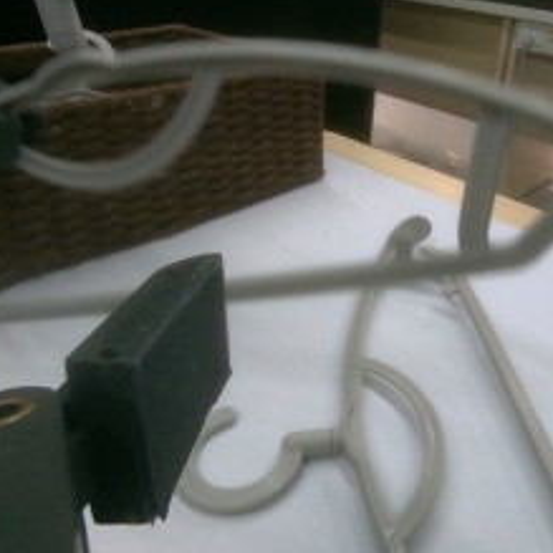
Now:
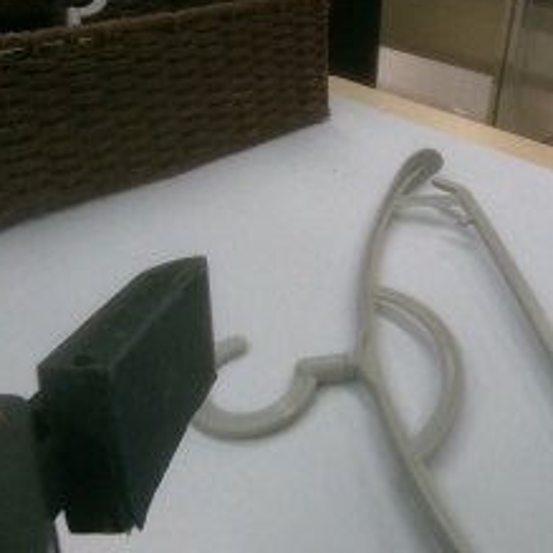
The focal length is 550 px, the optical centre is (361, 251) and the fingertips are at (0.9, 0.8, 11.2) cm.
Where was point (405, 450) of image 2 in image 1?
[384, 530]
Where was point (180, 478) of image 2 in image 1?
out of view
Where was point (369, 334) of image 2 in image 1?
[355, 406]
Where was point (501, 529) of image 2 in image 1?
out of view
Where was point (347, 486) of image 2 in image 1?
out of view
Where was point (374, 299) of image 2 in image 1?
[361, 370]
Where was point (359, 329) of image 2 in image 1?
[346, 402]
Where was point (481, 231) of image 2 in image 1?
[465, 300]
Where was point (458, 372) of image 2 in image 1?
[439, 448]
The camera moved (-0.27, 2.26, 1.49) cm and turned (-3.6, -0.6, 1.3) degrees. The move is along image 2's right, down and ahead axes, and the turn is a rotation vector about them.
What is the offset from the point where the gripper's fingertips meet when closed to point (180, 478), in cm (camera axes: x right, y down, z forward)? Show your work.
In image 1: out of view, so can't triangulate
Estimated depth ≈ 22.2 cm
Right of the camera = (x − centre x) × depth ÷ focal length = (180 − 361) × 22.2 ÷ 550 = -7.3 cm
Down from the camera = (y − centre y) × depth ÷ focal length = (478 − 251) × 22.2 ÷ 550 = 9.2 cm
From the fingertips = (right, down, depth) − fingertips = (-7.3, 9.2, 22.2) − (0.9, 0.8, 11.2) = (-8.2, 8.4, 11.0) cm
If I closed now, would that point be between the fingertips? no
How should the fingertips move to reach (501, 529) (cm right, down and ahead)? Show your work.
In image 1: out of view, so can't triangulate
Estimated depth ≈ 20.8 cm
Right of the camera = (x − centre x) × depth ÷ focal length = (501 − 361) × 20.8 ÷ 550 = 5.3 cm
Down from the camera = (y − centre y) × depth ÷ focal length = (529 − 251) × 20.8 ÷ 550 = 10.5 cm
From the fingertips = (right, down, depth) − fingertips = (5.3, 10.5, 20.8) − (0.9, 0.8, 11.2) = (4.4, 9.7, 9.6) cm
If I closed now, would that point be between the fingertips? no
